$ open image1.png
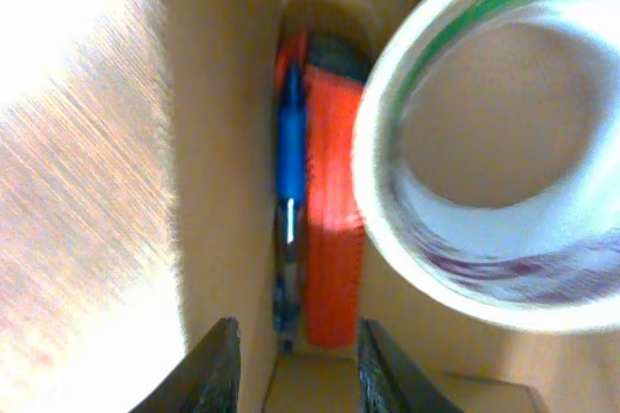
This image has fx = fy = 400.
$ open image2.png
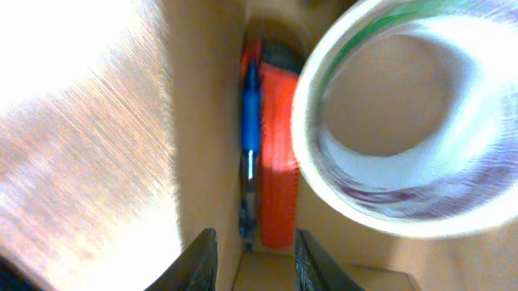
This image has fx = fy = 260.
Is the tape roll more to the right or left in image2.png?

Right

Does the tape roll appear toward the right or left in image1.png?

Right

